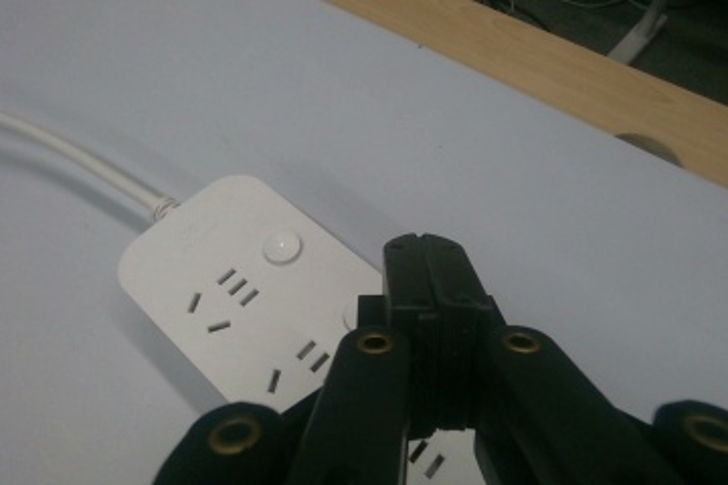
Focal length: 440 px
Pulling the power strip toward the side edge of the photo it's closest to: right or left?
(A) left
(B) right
(A) left
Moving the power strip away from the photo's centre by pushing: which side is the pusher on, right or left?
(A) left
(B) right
(B) right
